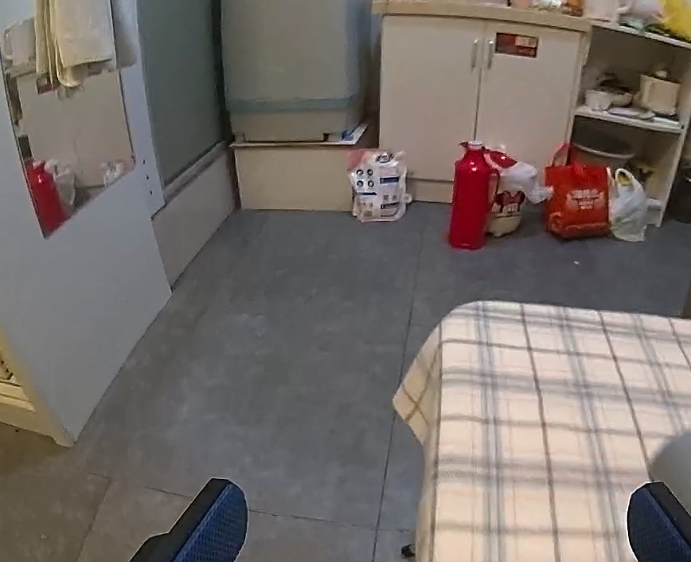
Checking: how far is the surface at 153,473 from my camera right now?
94.0 cm
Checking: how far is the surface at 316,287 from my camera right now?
146.4 cm
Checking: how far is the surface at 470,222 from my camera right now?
154.6 cm
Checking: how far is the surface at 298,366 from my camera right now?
118.4 cm
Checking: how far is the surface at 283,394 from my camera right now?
110.8 cm
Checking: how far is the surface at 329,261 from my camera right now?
157.4 cm
